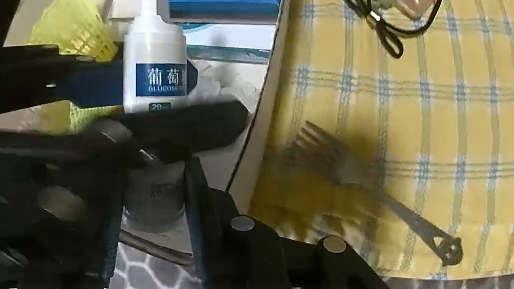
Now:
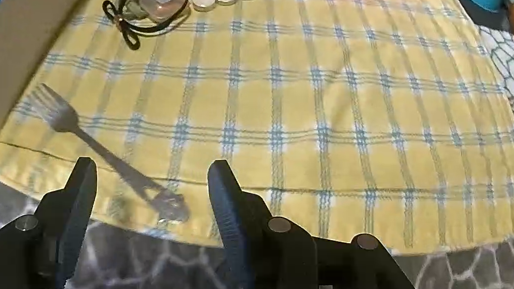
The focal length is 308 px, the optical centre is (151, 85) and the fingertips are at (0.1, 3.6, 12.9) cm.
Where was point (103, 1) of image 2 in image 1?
out of view
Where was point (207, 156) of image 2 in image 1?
[479, 195]
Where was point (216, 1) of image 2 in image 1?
out of view
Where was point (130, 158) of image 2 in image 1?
[423, 209]
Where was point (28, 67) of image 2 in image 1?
[276, 98]
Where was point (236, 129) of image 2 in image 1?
[497, 162]
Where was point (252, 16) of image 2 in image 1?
[490, 9]
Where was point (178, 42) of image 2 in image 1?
[438, 48]
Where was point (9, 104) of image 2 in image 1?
[262, 152]
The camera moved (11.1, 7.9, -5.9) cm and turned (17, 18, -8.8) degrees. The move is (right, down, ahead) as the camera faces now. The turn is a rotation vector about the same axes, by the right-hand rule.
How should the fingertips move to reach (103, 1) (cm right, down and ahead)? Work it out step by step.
In image 1: out of view, so can't triangulate
Estimated depth ≈ 27.5 cm
Right of the camera ≈ -4.5 cm
Down from the camera ≈ -7.8 cm
Offset = (right, down, depth) − fingertips = (-4.5, -7.8, 27.5) − (0.1, 3.6, 12.9) = (-4.6, -11.4, 14.6) cm
Would the fingertips close on that exact spot? no
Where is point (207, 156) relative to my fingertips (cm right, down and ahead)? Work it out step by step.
In image 1: (479, 195)
Lens distortion: too large to triangulate
Estimated depth ≈ 17.2 cm
Right of the camera ≈ 3.2 cm
Down from the camera ≈ 4.1 cm
Offset = (right, down, depth) − fingertips = (3.2, 4.1, 17.2) − (0.1, 3.6, 12.9) = (3.1, 0.5, 4.3) cm
Would the fingertips close on that exact spot? no
